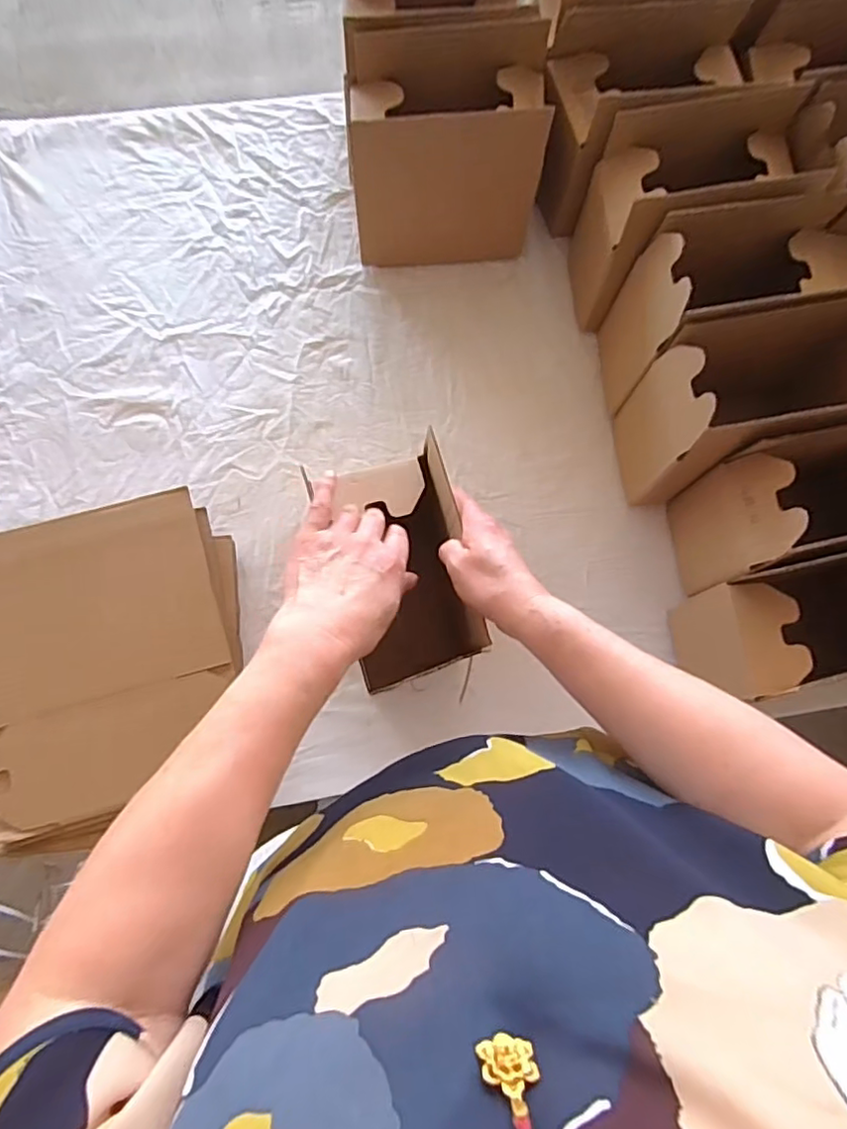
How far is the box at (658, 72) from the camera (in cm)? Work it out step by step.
Endpoints: (570, 5), (570, 233)
Real size ≈ 24.6 cm
Size in pixels = 233 − 5 = 228 px
Focal length ≈ 620 px
Distance from the camera = focal length × real size ÷ size in pixels = 620 × 24.6 ÷ 228 = 66.9 cm
